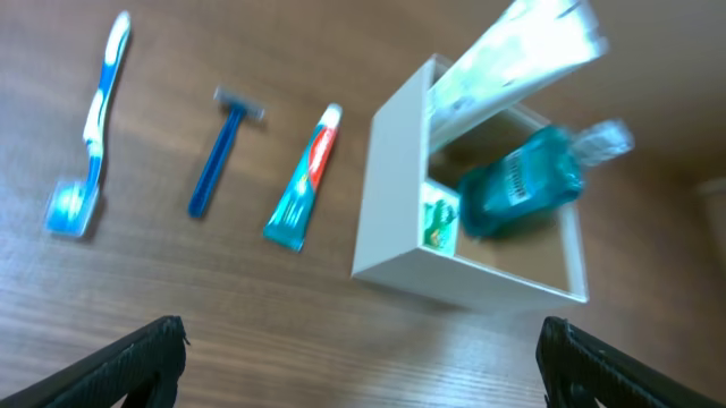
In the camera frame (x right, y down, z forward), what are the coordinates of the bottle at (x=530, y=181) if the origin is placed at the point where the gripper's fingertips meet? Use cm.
15.8, -5.6, 25.2
